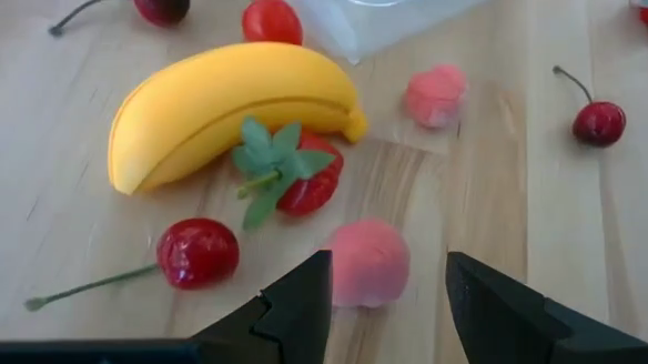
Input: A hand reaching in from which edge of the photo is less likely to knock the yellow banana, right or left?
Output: Right.
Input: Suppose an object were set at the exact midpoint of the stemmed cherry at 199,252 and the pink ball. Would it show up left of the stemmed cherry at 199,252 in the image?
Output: No.
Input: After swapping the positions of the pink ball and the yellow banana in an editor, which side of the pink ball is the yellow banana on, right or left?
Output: Right.
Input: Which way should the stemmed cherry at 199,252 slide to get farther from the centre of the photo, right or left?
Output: Left.
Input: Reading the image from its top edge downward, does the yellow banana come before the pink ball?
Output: Yes.
